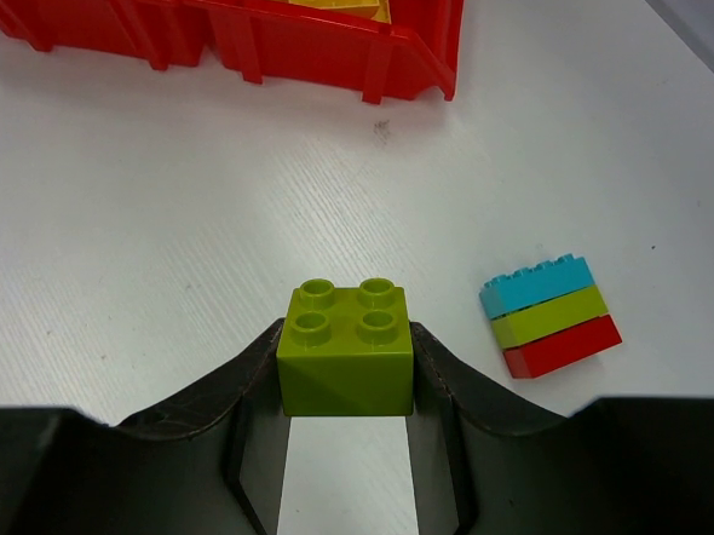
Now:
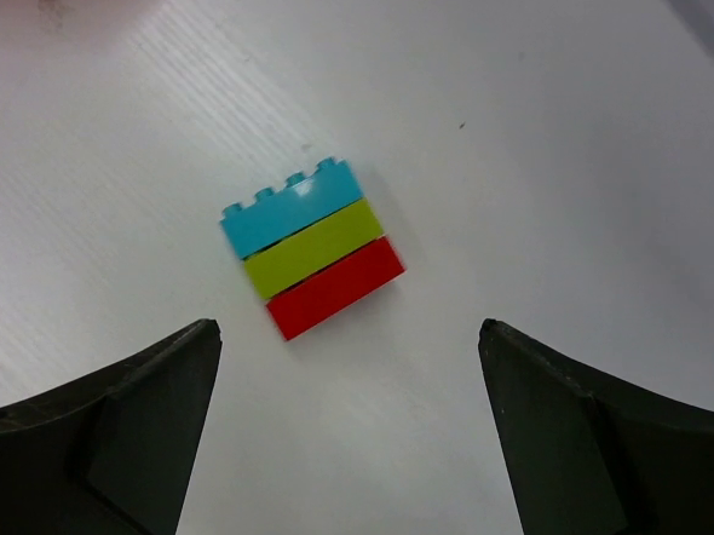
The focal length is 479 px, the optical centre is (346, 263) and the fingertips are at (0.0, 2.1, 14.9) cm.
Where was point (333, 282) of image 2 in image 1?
[569, 341]
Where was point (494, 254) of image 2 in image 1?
[679, 342]
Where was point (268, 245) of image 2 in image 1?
[522, 307]
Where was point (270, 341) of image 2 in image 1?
[501, 380]
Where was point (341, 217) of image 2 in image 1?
[578, 295]
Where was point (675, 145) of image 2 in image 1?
out of view
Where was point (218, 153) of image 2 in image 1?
[475, 240]
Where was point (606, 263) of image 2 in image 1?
out of view
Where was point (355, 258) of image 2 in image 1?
[585, 326]
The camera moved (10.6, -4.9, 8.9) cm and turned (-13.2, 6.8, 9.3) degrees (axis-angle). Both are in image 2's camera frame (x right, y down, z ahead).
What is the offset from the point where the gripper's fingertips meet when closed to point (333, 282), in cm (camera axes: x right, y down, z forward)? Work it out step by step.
In image 1: (569, 341)
Lens distortion: small
Without the rotation = (569, 341) rotated by (13.2, -6.8, -9.3) degrees = (503, 198)
Parallax in x = 503 - 333 = 170 px
Pixels from centre = 503 - 346 = 157 px
Depth = (focal length × move right - pixels from centre × move ahead) / parallax = (479 × 10.6 - 157 × 8.9) / 170 = (5077.4 - 1397.3) / 170 = 3680.1 / 170 = 21.6 cm
Right of the camera = (x - centre x) × depth / focal length = (333 - 346) × 21.6 / 479 = -0.6 cm
Down from the camera = (y - centre y) × depth / focal length = (282 - 263) × 21.6 / 479 = 0.9 cm
From the fingertips = (right, down, depth) - fingertips = (-0.6, 0.9, 21.6) - (0.0, 2.1, 14.9) = (-0.6, -1.2, 6.7) cm
Between the fingers? no
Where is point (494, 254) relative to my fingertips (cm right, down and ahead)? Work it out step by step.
In image 1: (679, 342)
Lens distortion: small
Without the rotation = (679, 342) rotated by (13.2, -6.8, -9.3) degrees = (600, 183)
Parallax in x = 600 - 494 = 106 px
Pixels from centre = 600 - 346 = 254 px
Depth = (focal length × move right - pixels from centre × move ahead) / parallax = (479 × 10.6 - 254 × 8.9) / 106 = (5077.4 - 2260.6) / 106 = 2816.8 / 106 = 26.6 cm
Right of the camera = (x - centre x) × depth / focal length = (494 - 346) × 26.6 / 479 = 8.2 cm
Down from the camera = (y - centre y) × depth / focal length = (254 - 263) × 26.6 / 479 = -0.5 cm
From the fingertips = (right, down, depth) - fingertips = (8.2, -0.5, 26.6) - (0.0, 2.1, 14.9) = (8.2, -2.6, 11.7) cm
Between the fingers? no
